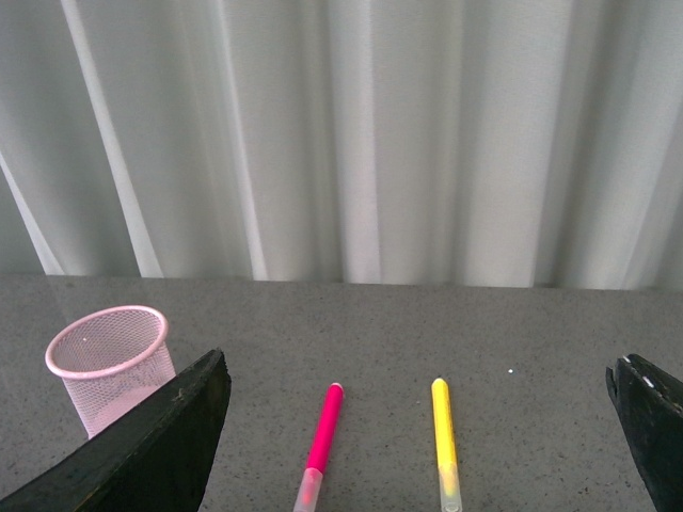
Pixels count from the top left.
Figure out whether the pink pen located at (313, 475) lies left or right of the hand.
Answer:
left
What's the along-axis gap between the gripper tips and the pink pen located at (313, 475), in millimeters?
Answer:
152
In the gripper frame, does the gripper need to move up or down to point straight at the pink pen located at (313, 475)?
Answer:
down
